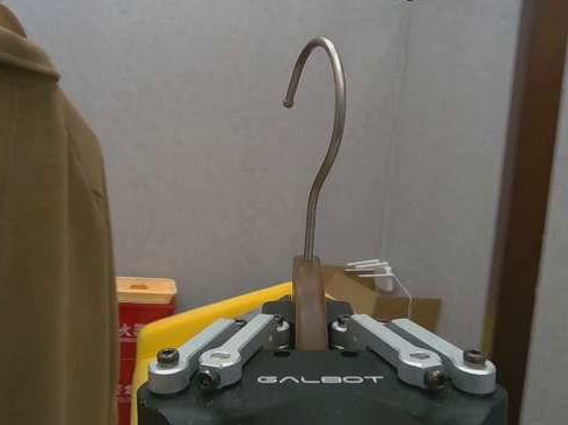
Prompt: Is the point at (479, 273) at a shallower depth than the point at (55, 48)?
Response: yes

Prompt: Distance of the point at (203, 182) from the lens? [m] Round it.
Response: approximately 2.2 metres

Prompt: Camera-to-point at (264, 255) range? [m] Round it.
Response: approximately 2.3 metres

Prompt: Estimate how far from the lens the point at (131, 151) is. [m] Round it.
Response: approximately 2.1 metres

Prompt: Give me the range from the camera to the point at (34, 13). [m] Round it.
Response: approximately 1.9 metres

